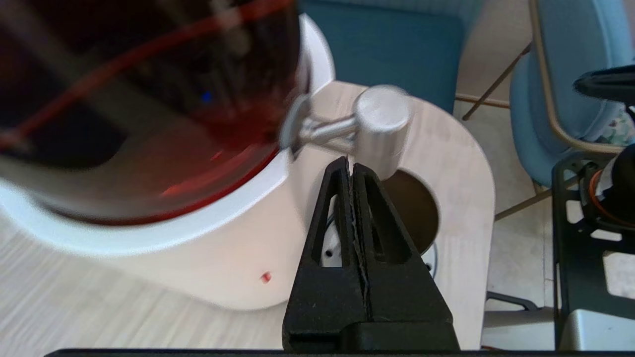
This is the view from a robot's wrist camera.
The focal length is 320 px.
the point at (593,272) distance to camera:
39 cm.
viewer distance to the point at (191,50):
11 cm.
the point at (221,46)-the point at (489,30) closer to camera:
The point at (221,46).
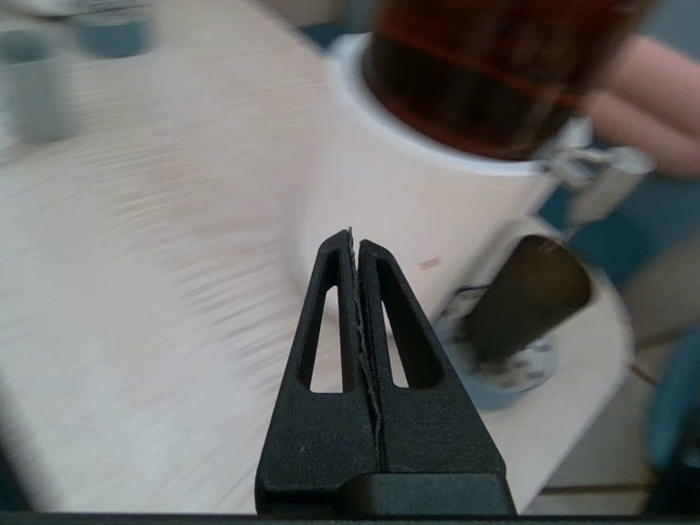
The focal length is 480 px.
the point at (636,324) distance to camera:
144 cm.
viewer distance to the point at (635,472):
131 cm.
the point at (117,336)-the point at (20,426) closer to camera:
The point at (20,426).
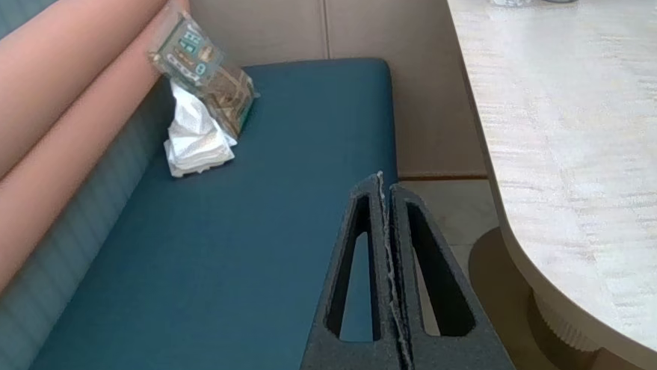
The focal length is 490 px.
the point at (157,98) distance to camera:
107 cm.
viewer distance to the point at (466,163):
164 cm.
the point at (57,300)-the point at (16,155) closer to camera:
The point at (16,155).
